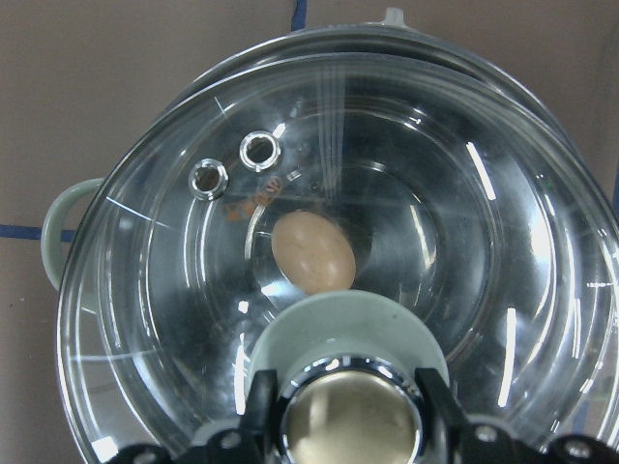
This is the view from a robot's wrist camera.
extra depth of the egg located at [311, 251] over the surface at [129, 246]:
54 millimeters
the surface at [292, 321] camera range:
155 millimeters
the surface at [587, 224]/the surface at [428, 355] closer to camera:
the surface at [428, 355]
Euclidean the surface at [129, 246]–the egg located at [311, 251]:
102 millimeters
